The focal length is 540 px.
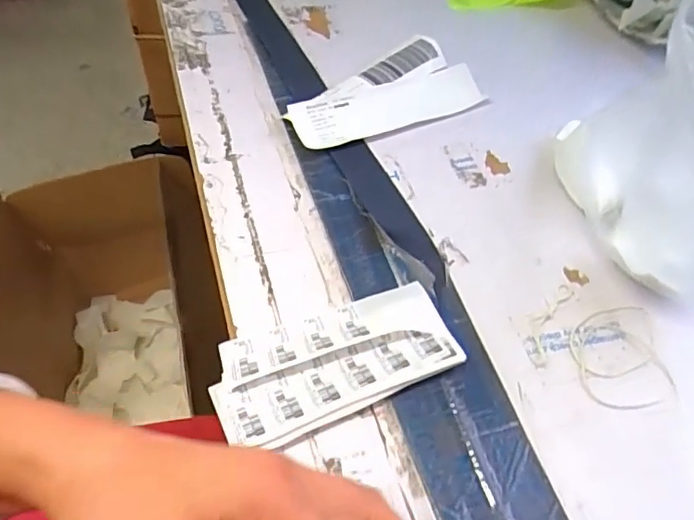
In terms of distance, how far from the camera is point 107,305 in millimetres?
1204

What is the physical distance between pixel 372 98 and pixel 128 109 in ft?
4.538

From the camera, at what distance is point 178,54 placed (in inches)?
23.43

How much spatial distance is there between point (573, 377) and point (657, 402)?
55mm

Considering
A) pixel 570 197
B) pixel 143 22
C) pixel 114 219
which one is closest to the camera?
pixel 570 197

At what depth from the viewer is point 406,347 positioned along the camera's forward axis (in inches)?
14.33

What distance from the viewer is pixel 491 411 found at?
0.353 metres

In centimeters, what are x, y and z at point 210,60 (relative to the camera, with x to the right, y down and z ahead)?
(-15.0, -21.8, 58.6)

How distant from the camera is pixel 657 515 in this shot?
0.319 m

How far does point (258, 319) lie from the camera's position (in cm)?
38.9

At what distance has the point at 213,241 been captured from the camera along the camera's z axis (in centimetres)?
43.6

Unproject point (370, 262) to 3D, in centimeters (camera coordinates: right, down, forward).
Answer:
(1.8, 0.2, 42.3)

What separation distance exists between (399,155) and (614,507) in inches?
12.70

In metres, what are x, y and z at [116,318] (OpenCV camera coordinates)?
(-0.517, 0.132, 1.202)

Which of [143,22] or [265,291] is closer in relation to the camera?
[265,291]

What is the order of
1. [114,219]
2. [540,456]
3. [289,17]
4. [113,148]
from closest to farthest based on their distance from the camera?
[540,456], [289,17], [114,219], [113,148]

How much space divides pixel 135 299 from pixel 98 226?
0.261 m

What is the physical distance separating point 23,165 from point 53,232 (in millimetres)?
824

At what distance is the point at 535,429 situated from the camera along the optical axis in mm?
348

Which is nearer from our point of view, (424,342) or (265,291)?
(424,342)

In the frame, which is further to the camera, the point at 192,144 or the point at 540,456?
the point at 192,144

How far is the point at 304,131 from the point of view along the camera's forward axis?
1.663 ft

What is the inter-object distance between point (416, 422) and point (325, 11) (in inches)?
20.52
